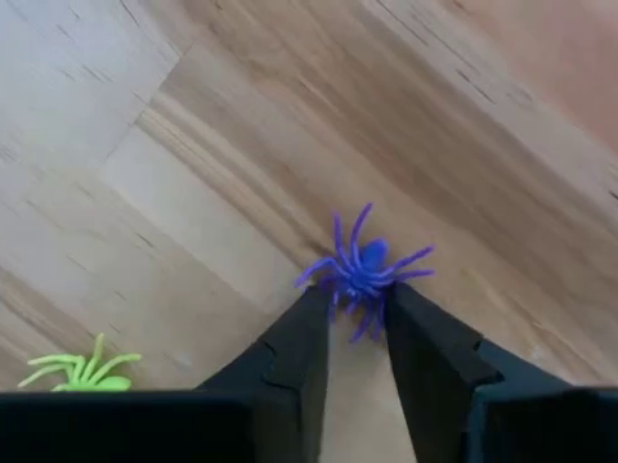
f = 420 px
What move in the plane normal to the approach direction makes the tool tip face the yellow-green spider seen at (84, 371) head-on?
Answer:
Shift it 7.5 centimetres left and 1.9 centimetres down.
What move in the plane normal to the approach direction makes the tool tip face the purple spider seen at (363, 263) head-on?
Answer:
Shift it 0.0 centimetres right and 1.0 centimetres up.
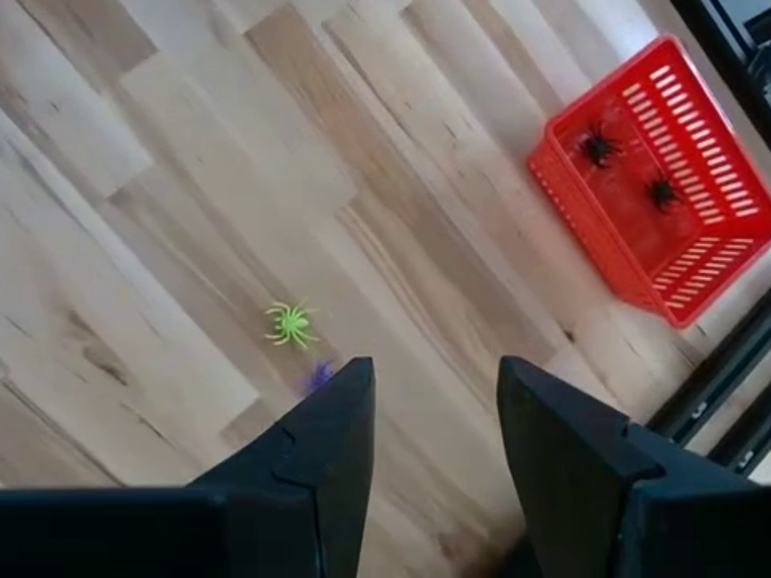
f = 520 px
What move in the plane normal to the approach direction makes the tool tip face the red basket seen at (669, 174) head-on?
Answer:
Shift it 19.1 centimetres right and 0.1 centimetres up.
